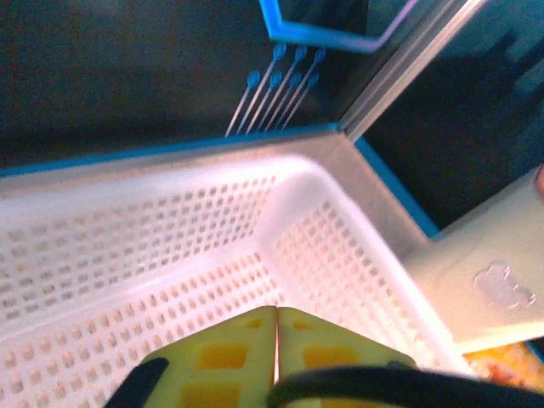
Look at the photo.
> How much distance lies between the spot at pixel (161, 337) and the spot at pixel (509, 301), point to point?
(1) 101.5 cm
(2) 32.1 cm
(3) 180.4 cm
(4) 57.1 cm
2
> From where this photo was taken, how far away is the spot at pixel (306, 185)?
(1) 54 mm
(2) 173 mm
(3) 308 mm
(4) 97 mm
3
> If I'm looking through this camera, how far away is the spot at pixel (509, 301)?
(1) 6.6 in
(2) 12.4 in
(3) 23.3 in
2
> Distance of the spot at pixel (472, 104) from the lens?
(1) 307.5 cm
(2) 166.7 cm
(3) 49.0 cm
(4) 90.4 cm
3
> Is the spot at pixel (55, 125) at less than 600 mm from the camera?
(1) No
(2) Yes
2
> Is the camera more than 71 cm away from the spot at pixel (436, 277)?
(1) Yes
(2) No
2
